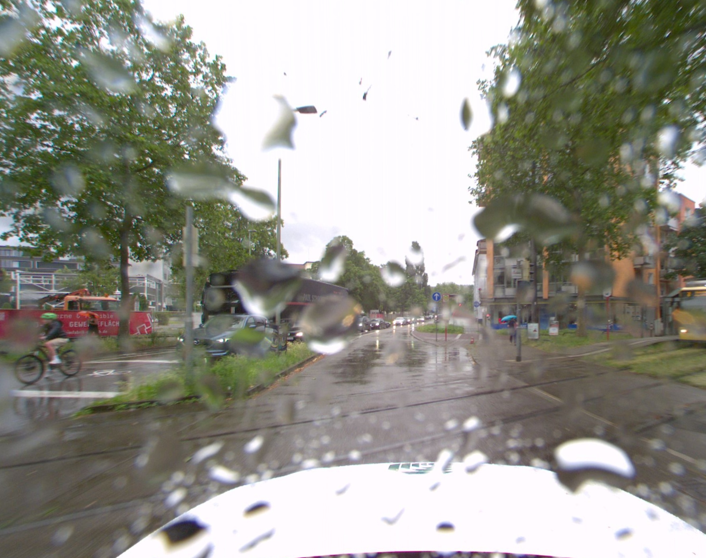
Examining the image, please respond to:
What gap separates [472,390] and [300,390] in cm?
365

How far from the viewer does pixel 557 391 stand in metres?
7.26

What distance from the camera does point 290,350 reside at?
13.4m

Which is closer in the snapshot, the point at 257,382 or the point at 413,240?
the point at 257,382

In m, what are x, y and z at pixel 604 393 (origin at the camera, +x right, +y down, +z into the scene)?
(5.00, 2.23, 6.81)

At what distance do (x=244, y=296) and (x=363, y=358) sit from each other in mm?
45570

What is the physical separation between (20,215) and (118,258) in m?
6.21

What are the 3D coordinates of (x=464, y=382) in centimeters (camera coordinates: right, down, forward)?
(265, 241, 870)

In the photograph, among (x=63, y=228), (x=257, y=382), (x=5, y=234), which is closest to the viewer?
(x=257, y=382)

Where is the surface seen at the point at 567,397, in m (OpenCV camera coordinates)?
(4.10, 2.21, 6.69)

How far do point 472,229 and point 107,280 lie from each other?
43.8 m

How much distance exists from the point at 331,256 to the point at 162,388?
64.2 metres

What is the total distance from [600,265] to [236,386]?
32.4 m

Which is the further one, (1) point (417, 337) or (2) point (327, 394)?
(1) point (417, 337)

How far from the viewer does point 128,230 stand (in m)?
20.6

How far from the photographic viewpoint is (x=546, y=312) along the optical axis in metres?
33.4

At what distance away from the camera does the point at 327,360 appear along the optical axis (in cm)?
1397

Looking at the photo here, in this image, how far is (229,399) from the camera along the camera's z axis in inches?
293

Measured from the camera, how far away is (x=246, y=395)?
7.80m

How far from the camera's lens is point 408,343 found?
24644 millimetres

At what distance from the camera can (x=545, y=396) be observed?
6.92m

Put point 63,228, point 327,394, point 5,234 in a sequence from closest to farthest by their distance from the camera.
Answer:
point 327,394, point 5,234, point 63,228

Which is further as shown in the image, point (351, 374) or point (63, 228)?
point (63, 228)
